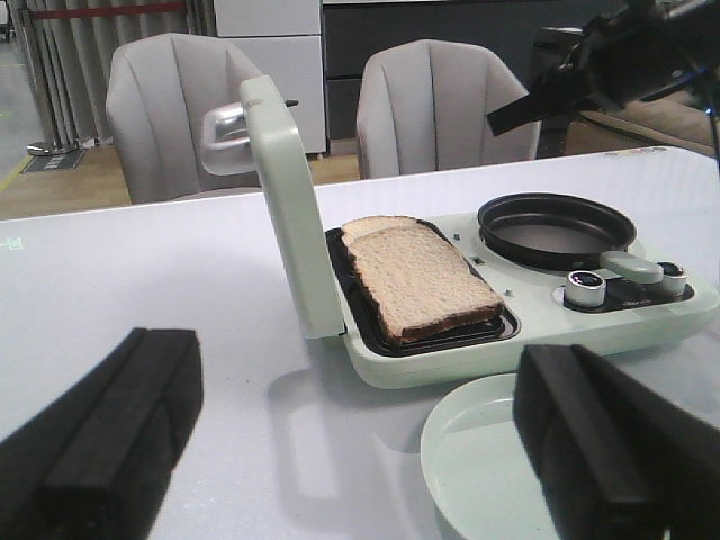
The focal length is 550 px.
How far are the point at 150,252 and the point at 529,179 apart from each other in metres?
0.626

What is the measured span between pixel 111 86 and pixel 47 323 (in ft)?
3.568

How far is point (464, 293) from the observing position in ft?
1.565

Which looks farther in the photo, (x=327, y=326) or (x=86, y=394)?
(x=327, y=326)

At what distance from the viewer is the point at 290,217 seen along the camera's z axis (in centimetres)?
33.7

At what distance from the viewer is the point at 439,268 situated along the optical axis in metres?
0.503

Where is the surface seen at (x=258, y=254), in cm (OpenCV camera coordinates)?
(-13.4, 1.3, 72.0)

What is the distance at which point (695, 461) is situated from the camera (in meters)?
0.068

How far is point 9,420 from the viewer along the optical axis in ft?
1.512

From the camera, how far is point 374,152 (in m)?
1.340

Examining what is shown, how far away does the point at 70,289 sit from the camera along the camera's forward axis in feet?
2.132

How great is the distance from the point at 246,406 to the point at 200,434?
4.3cm

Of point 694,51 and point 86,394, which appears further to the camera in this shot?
point 694,51

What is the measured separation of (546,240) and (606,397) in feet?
1.827

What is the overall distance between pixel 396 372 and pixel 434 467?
7.3 cm

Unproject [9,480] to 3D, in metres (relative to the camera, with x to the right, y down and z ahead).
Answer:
(-0.043, 0.029, 0.068)

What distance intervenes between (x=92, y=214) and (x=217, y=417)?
0.516 metres

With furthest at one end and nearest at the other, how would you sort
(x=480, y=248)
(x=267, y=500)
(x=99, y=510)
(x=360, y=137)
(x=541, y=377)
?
(x=360, y=137)
(x=480, y=248)
(x=267, y=500)
(x=541, y=377)
(x=99, y=510)

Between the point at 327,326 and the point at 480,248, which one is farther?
the point at 480,248

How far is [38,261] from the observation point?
713 mm

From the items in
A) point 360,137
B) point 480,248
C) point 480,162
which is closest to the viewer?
point 480,248

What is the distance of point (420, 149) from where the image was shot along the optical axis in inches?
57.21

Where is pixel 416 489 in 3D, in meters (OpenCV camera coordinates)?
(0.039, 0.173, 0.391)
